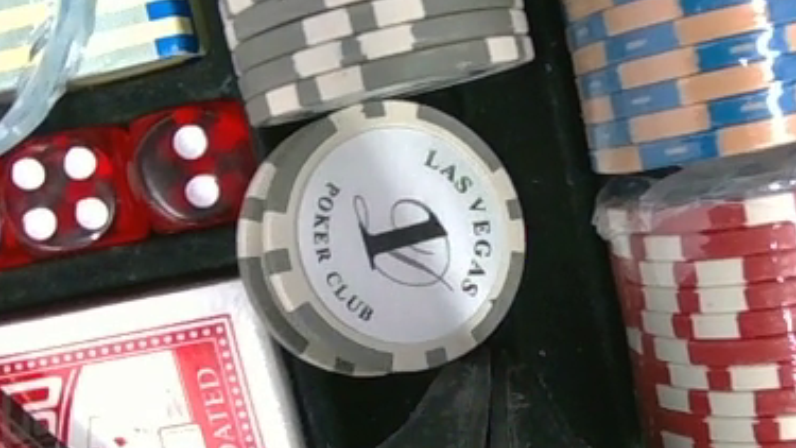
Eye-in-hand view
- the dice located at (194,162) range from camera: 13.2 cm
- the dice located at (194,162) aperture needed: 1.9 cm
